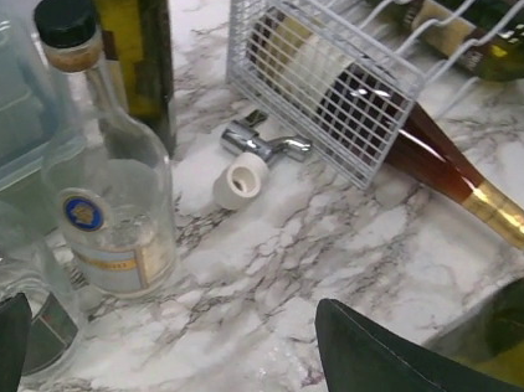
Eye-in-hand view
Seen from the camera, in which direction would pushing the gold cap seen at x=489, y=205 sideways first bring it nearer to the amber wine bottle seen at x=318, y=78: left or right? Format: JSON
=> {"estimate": "left"}
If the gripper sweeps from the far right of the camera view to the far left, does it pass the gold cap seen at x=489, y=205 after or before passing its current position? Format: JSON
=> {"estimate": "before"}
